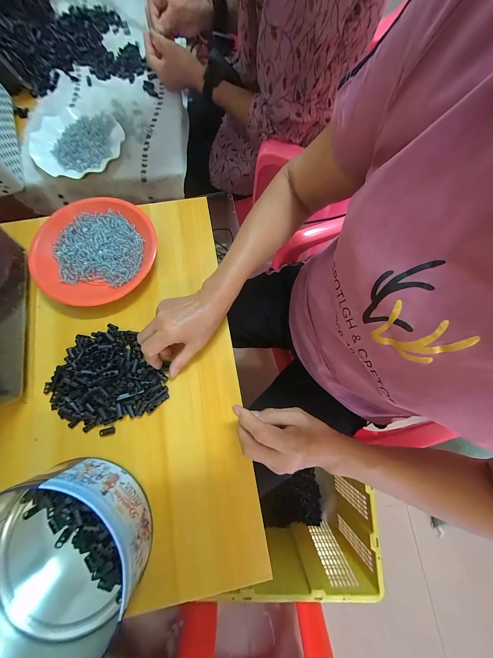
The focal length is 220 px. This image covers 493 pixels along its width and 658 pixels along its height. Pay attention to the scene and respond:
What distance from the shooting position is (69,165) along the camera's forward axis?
1.471ft

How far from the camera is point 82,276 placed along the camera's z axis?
0.358 metres

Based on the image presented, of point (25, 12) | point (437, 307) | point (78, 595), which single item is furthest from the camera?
point (25, 12)

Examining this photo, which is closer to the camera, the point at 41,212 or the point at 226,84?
the point at 226,84

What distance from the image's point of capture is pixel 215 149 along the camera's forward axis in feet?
1.884

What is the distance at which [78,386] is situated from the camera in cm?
29.9

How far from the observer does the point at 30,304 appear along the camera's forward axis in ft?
1.139

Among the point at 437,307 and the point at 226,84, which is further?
the point at 226,84

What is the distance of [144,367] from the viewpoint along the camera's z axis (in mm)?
315

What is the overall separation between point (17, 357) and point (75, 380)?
106mm

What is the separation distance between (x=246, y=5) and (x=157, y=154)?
272 millimetres

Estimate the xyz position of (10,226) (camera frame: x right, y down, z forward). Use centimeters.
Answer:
(-41.3, -18.0, 37.8)

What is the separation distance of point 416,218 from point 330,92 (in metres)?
0.493

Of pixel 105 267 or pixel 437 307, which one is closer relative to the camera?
pixel 437 307

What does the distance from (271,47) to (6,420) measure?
0.680 meters

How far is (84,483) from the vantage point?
244mm

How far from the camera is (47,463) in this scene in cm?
29.8

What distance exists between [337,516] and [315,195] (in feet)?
2.985

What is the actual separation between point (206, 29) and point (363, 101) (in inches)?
25.00

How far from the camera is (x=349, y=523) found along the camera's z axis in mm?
641

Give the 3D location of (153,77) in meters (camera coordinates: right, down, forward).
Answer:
(-0.219, -0.595, 0.511)

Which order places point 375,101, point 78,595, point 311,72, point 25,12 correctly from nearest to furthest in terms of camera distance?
point 375,101 → point 78,595 → point 311,72 → point 25,12

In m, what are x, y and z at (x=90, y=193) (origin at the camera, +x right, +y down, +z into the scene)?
(-0.348, -0.302, 0.481)
